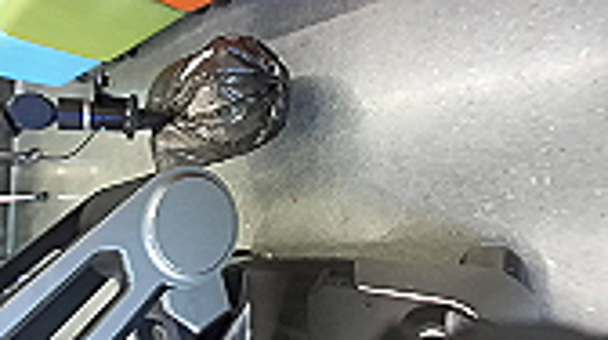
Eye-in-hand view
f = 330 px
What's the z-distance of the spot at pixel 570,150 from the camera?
48.6 cm
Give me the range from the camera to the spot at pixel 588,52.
48.2 cm
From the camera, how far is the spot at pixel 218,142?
66.9 cm
